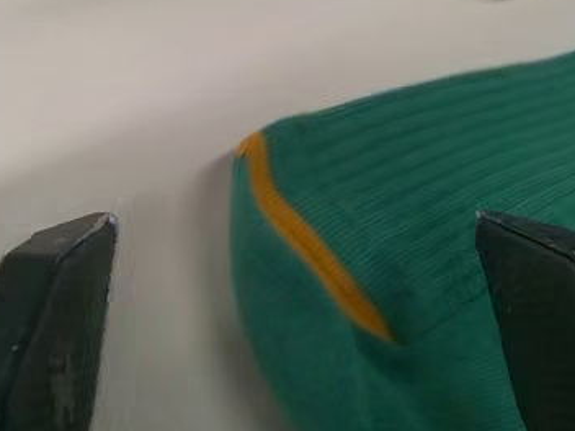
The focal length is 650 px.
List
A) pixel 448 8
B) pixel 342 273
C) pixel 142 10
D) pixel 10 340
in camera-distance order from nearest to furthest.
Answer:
pixel 10 340 → pixel 342 273 → pixel 142 10 → pixel 448 8

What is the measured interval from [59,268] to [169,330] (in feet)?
0.129

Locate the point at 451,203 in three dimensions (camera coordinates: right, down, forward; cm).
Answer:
(2.9, -0.2, 11.7)

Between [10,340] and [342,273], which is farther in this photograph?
[342,273]

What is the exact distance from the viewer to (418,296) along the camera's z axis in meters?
0.106

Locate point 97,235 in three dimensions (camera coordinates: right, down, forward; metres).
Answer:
(-0.025, 0.003, 0.084)

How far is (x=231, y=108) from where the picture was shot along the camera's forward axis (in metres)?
0.129

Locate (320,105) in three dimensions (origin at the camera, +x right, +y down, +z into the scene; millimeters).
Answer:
(7, -24, 138)

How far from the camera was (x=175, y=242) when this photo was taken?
0.375 ft

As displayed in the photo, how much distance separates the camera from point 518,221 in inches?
3.59

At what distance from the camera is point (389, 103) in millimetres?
127

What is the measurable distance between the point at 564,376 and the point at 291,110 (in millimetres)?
78

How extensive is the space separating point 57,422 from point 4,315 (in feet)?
0.041

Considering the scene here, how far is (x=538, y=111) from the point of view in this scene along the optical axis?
0.446 feet

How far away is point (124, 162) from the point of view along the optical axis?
11.6cm

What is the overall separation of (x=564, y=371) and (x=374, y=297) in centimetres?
3.4

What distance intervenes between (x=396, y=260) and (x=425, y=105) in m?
0.037

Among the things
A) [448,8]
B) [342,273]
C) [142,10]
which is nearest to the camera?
[342,273]

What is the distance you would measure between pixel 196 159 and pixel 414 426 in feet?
0.197

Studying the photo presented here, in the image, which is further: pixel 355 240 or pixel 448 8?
pixel 448 8

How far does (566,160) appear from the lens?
13.3 cm

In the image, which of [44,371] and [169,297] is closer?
[44,371]

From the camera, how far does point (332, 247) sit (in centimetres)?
10.5
